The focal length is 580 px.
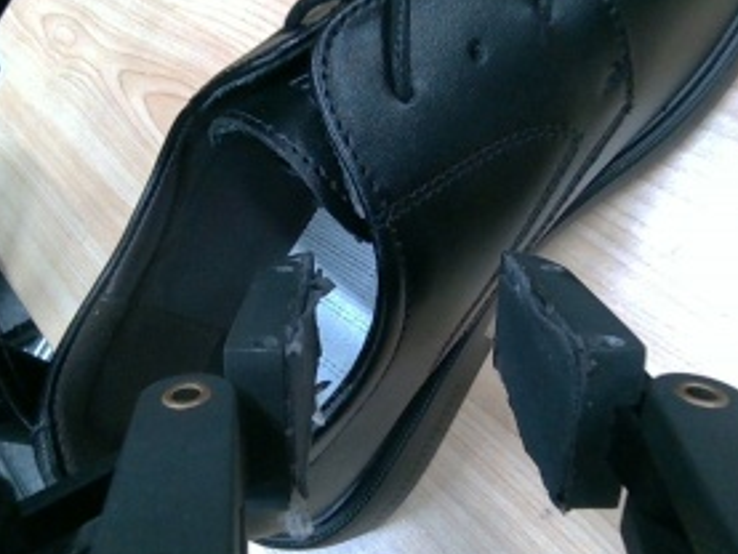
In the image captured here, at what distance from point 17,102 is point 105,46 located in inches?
3.02

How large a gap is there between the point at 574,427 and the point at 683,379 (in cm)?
1.4

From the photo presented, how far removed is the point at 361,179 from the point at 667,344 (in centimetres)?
10.7

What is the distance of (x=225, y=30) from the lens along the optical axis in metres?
0.274

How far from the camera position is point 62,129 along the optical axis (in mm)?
317

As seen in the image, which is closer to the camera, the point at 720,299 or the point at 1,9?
the point at 720,299

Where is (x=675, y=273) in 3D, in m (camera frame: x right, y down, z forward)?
(0.088, -0.001, 0.166)

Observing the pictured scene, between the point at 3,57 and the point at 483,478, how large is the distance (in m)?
0.385

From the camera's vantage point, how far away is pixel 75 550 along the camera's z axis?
0.061m

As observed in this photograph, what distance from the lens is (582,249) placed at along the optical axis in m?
0.179

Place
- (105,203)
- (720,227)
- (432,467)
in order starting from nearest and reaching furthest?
(720,227)
(432,467)
(105,203)

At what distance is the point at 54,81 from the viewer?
33.1 centimetres

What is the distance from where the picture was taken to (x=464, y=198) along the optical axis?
12.2 centimetres

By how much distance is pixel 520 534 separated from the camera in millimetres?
170

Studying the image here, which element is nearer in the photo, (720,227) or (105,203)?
(720,227)

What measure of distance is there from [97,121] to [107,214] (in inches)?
2.26

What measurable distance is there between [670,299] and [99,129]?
0.279m

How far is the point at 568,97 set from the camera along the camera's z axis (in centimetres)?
12.6

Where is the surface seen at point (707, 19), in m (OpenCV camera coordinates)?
(0.087, -0.066, 0.148)

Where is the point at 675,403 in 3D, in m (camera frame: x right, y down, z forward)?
(0.035, 0.015, 0.067)

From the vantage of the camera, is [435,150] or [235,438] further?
[435,150]

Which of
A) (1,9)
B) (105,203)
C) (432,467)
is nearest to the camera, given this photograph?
(432,467)

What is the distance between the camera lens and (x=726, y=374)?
156 mm
